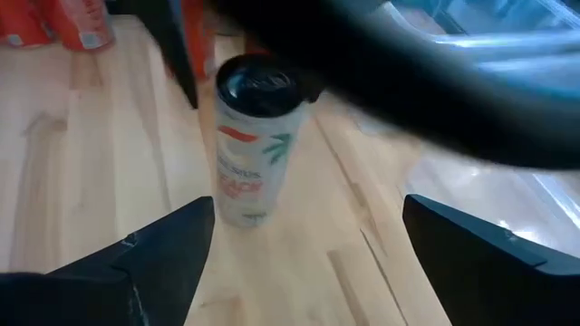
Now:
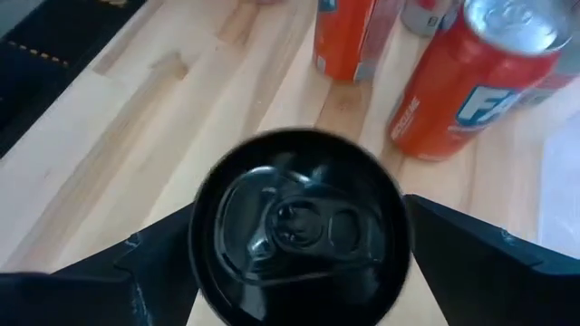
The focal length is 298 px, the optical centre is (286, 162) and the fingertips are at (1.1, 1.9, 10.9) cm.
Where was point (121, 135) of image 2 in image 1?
[40, 192]
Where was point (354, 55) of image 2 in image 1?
[202, 56]
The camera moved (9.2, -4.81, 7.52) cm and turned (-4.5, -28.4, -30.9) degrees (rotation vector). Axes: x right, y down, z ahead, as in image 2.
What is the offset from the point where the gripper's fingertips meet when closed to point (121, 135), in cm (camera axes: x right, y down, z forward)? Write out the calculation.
In image 1: (40, 192)
Lens distortion: small
Without the rotation = (40, 192) rotated by (4.5, 28.4, 30.9) degrees = (241, 96)
Parallax in x = 241 − 121 = 120 px
Pixels from centre = 241 − 286 = -45 px
Depth = (focal length × move right − pixels from centre × move ahead) / parallax = (298 × 9.2 − (-45) × 7.52) / 120 = (2741.6 − (-338.4)) / 120 = 3080 / 120 = 25.7 cm
Right of the camera = (x − centre x) × depth / focal length = (121 − 286) × 25.7 / 298 = -14.2 cm
Down from the camera = (y − centre y) × depth / focal length = (135 − 162) × 25.7 / 298 = -2.3 cm
Offset = (right, down, depth) − fingertips = (-14.2, -2.3, 25.7) − (1.1, 1.9, 10.9) = (-15.3, -4.2, 14.8) cm
Is that point where the fingertips would close? no
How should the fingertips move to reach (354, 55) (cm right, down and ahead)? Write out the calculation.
In image 1: (202, 56)
Lens distortion: small
Without the rotation = (202, 56) rotated by (4.5, 28.4, 30.9) degrees = (424, 36)
Parallax in x = 424 − 354 = 70 px
Pixels from centre = 424 − 286 = 138 px
Depth = (focal length × move right − pixels from centre × move ahead) / parallax = (298 × 9.2 − 138 × 7.52) / 70 = (2741.6 − 1037.76) / 70 = 1703.84 / 70 = 24.3 cm
Right of the camera ≈ 5.7 cm
Down from the camera ≈ -8.8 cm
Offset = (right, down, depth) − fingertips = (5.7, -8.8, 24.3) − (1.1, 1.9, 10.9) = (4.6, -10.7, 13.4) cm
Is that point where the fingertips would close? no
